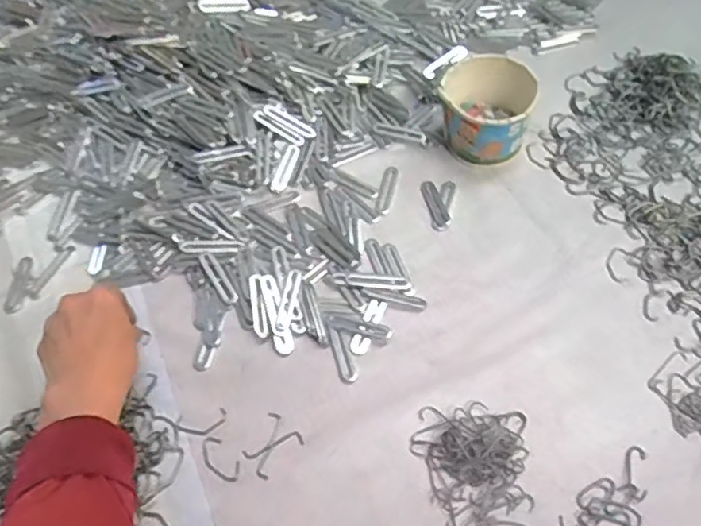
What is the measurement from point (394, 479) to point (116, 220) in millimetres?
367

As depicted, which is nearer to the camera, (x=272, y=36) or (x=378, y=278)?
(x=378, y=278)

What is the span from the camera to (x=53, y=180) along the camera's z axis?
64.9 cm

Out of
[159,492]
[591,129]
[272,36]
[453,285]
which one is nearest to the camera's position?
[159,492]

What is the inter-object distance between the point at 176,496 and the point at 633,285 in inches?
16.39

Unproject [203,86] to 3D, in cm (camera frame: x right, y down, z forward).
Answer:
(-15.2, -18.5, 64.5)

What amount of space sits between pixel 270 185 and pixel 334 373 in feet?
0.687

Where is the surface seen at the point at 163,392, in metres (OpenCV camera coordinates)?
(-0.154, 0.107, 0.514)

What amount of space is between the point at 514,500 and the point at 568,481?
4.4cm

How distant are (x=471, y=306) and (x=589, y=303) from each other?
0.104 metres

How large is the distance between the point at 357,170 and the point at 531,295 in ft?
0.716

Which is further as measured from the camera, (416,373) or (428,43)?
(428,43)

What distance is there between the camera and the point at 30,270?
59.4 centimetres

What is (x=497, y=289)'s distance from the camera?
0.540 meters

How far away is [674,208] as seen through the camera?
1.832ft

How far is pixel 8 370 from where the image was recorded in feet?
1.773

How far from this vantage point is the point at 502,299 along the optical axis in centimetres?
53.5

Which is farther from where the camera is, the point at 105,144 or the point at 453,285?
the point at 105,144

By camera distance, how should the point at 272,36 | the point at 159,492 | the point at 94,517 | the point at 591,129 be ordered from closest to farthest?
1. the point at 94,517
2. the point at 159,492
3. the point at 591,129
4. the point at 272,36

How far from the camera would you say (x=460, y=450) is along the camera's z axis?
18.11 inches

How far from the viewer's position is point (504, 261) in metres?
0.552

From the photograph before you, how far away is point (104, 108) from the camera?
66.6 cm

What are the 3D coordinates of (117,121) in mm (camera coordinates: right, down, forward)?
(-245, -149, 658)
